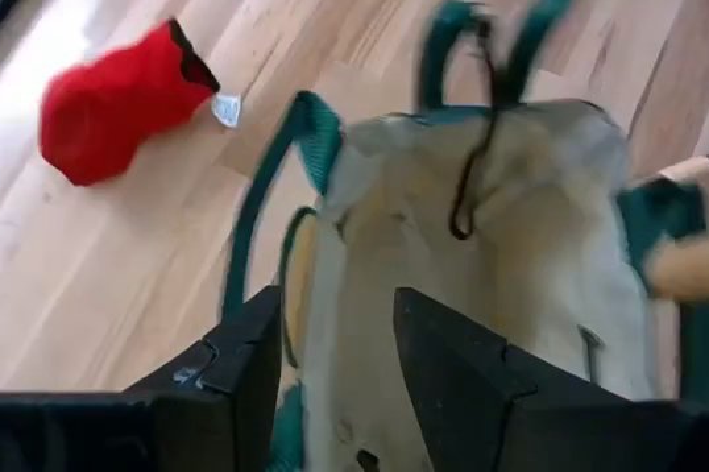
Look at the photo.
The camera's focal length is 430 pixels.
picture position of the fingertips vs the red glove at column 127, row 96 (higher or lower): Lower.
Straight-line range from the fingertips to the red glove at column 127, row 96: 0.240 m.
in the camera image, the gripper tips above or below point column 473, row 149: Below.
